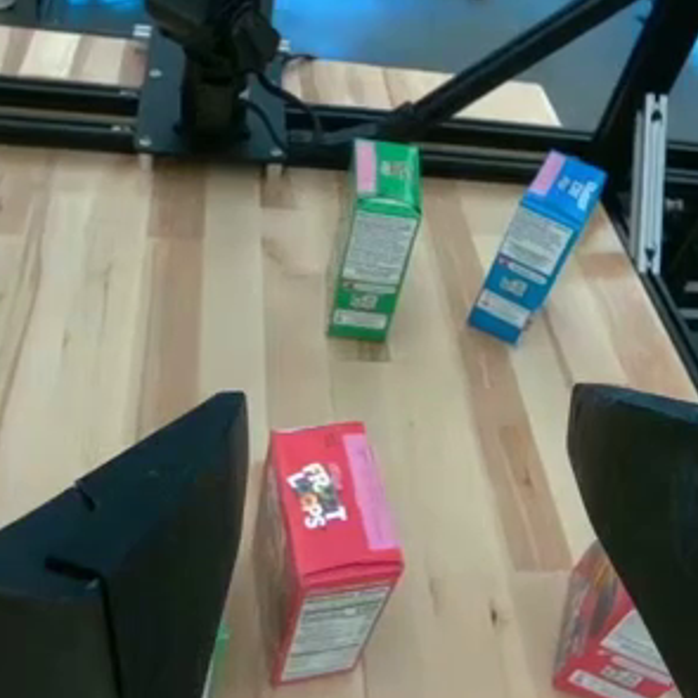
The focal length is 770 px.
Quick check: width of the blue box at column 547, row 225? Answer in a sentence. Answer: The estimated width of the blue box at column 547, row 225 is 42 millimeters.
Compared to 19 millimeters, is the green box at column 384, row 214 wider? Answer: Yes
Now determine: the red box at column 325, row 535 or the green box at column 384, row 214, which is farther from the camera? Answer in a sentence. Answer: Comparing how far the red box at column 325, row 535 and the green box at column 384, row 214 are from the camera, the farther is the green box.
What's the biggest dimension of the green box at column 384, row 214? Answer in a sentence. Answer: The length of the green box at column 384, row 214 is about 139 millimeters.
